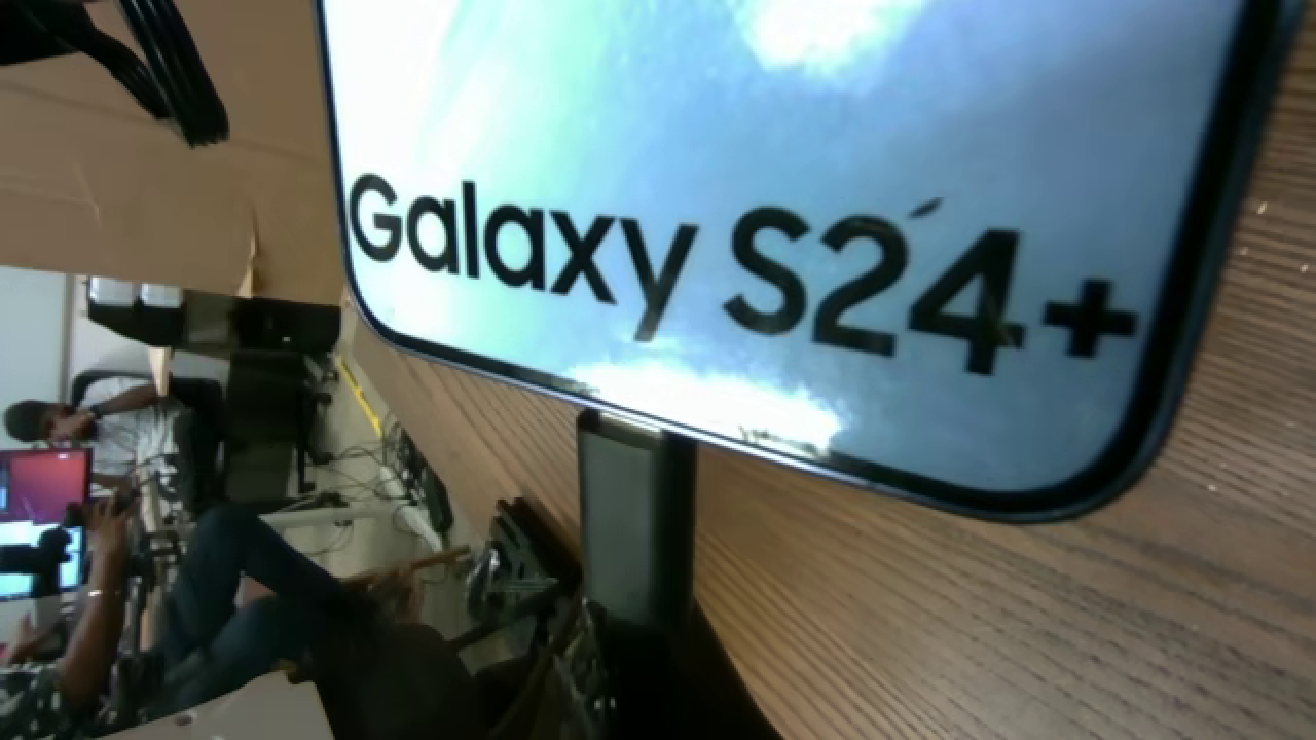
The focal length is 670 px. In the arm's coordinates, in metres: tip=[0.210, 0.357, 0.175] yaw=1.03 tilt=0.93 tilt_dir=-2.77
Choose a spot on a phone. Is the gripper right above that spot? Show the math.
Phone: pixel (819, 229)
Spot straight below the gripper: (1057, 505)
Offset right in the picture ~ 0.046 m (as if seen from straight overhead; perspective puts the point's pixel left of the landing spot)
Offset up in the picture ~ 0.039 m
Picture right, in the arm's axes = (cos(yaw), sin(yaw)) = (cos(1.03), sin(1.03)) = (0.515, 0.857)
Picture up, in the arm's axes = (-sin(yaw), cos(yaw)) = (-0.857, 0.515)
Move = offset right * picture right + offset up * picture up = 0.046 * (0.515, 0.857) + 0.039 * (-0.857, 0.515) = (-0.010, 0.060) m
Target = tip + move = (0.210, 0.357) + (-0.010, 0.060) = (0.200, 0.417) m
Length of the move = sqrt((-0.010)**2 + 0.060**2) = 0.061 m
Lined up (within 0.02 m)? 0.061 >= 0.02, so no
